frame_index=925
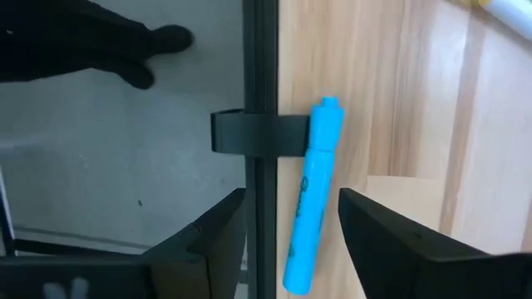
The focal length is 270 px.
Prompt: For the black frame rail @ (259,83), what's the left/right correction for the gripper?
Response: 0.014 m left.

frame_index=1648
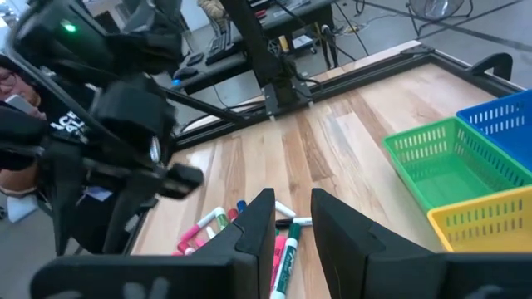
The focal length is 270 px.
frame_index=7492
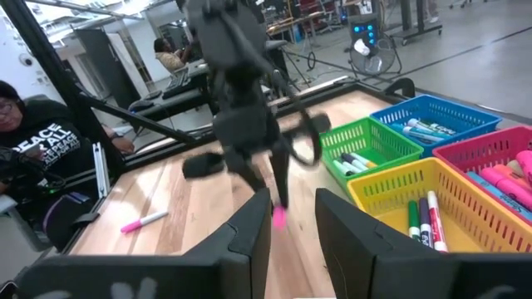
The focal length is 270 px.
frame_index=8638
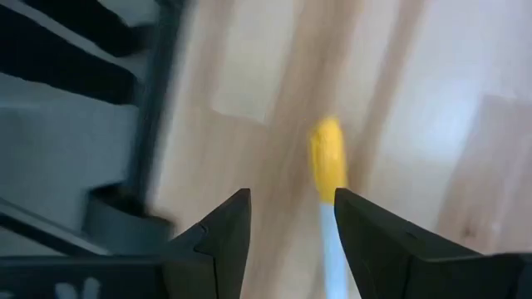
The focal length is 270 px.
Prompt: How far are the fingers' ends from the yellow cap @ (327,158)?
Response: 0.026 m.

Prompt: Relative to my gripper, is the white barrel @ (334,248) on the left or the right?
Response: Right.

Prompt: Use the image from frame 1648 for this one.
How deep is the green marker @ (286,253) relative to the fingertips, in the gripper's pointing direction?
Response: 0.199 m.

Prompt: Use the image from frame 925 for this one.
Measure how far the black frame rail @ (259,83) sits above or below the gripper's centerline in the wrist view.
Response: 0.038 m up.

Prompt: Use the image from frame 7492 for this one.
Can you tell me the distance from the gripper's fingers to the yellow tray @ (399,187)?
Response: 0.272 m.

